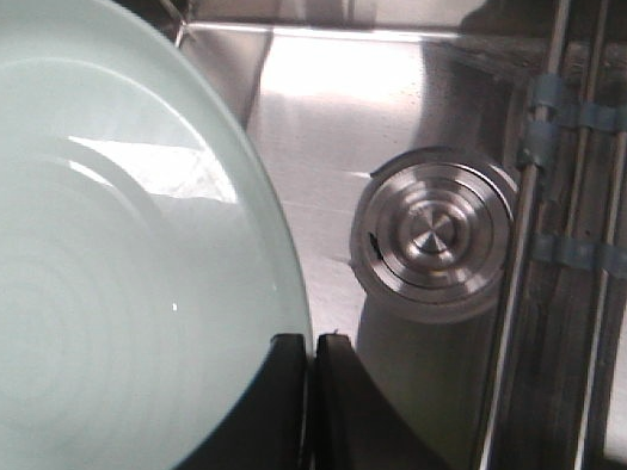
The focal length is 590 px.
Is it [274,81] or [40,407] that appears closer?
[40,407]

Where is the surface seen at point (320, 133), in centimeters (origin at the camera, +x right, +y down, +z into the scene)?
(0.6, -8.7, 50.0)

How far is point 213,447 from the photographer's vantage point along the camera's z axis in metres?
0.076

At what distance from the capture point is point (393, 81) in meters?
0.487

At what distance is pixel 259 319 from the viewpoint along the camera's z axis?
0.506ft

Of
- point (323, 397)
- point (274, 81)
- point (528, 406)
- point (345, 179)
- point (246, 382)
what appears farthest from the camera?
point (274, 81)

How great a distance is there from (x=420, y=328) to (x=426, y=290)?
0.028m

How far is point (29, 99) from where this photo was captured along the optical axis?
0.579ft

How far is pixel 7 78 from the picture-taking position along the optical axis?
0.585 feet

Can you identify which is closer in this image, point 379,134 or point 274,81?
point 379,134

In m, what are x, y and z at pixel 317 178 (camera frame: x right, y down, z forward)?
(0.003, -0.047, 0.490)

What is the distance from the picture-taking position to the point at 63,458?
0.555 feet

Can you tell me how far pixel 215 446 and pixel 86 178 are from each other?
118 millimetres

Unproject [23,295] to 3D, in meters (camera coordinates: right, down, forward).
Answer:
(-0.086, 0.018, 0.177)

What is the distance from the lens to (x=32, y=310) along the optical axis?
17.5cm

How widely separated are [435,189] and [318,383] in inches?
14.61

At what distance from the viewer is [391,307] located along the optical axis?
0.441 meters

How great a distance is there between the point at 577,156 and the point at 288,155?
26.4 centimetres

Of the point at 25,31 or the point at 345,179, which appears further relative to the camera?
the point at 345,179

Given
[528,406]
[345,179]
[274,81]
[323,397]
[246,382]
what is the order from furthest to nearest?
[274,81] → [345,179] → [528,406] → [246,382] → [323,397]

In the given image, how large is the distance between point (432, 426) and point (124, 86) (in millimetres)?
328

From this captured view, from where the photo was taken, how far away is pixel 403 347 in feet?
1.412
